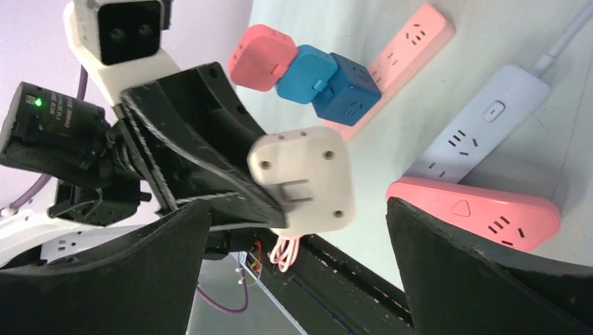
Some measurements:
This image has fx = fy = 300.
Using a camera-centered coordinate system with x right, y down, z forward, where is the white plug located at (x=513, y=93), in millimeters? (180, -63, 249)
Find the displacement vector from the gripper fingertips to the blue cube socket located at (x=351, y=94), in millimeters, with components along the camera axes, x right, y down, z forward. (60, -102, 192)
